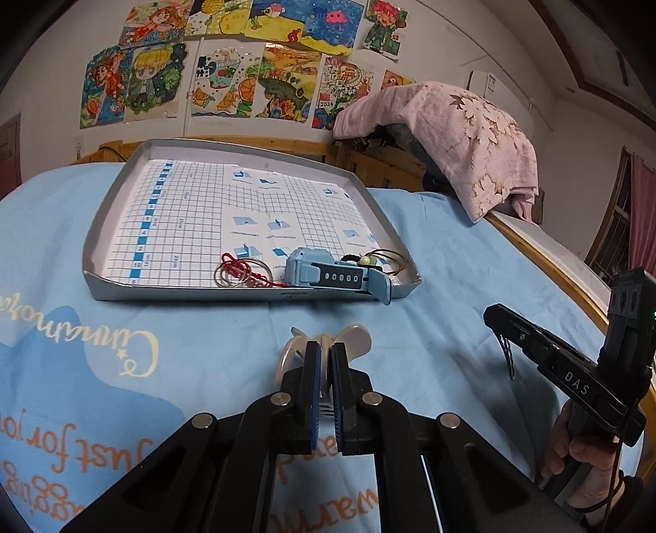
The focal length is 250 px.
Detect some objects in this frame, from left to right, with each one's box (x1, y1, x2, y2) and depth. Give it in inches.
red string bracelet: [221, 252, 288, 288]; 9.1 in
colorful children's drawing: [257, 43, 321, 122]; 31.4 in
colorful children's drawing: [312, 57, 374, 130]; 35.0 in
pink floral cloth: [333, 82, 538, 223]; 17.3 in
colorful children's drawing: [381, 70, 415, 89]; 36.5 in

